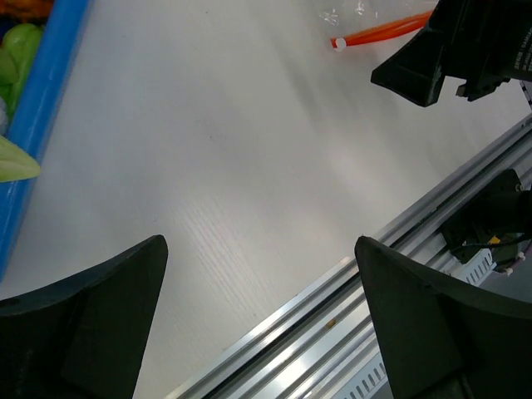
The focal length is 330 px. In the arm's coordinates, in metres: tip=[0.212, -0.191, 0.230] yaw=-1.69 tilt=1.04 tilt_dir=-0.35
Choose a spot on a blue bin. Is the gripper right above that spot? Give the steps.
Blue bin: at (30, 128)
Going straight down, the gripper lands at: (190, 244)
Offset right in the image ≈ -0.126 m
Offset up in the image ≈ 0.076 m
Image right, in the arm's axes = (cos(yaw), sin(yaw)) = (cos(-1.69), sin(-1.69)) = (-0.119, -0.993)
Image up, in the arm's axes = (-sin(yaw), cos(yaw)) = (0.993, -0.119)
Move = offset right × image right + offset up × image up = -0.126 × (-0.119, -0.993) + 0.076 × (0.993, -0.119) = (0.090, 0.116) m
Target = tip + move = (0.212, -0.191) + (0.090, 0.116) = (0.302, -0.075) m
Distance to move = √(0.090² + 0.116²) = 0.147 m
Lined up (within 0.02 m)? 0.147 ≥ 0.02, so no
